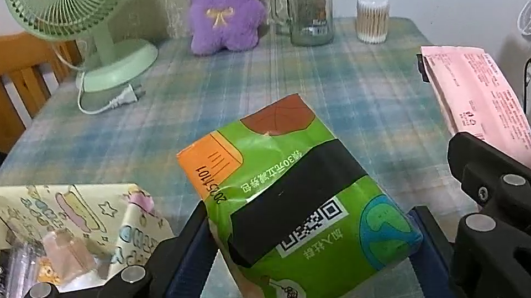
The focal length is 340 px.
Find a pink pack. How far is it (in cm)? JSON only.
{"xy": [479, 92], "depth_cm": 14.5}
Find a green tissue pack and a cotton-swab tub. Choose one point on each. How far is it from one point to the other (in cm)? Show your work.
Green tissue pack: at (296, 208), depth: about 10.0 cm
Cotton-swab tub: at (372, 20), depth: about 54.2 cm
Difference across the image: about 22.0 cm
Depth difference = 54.2 - 10.0 = 44.2 cm
Total distance = sqrt(difference across the image^2 + depth difference^2) = sqrt(22.0^2 + 44.2^2) = 49.4 cm
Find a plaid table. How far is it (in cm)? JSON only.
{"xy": [307, 76], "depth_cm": 48.6}
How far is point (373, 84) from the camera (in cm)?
46.1
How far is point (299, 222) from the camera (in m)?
0.097
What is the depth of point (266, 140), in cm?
11.4
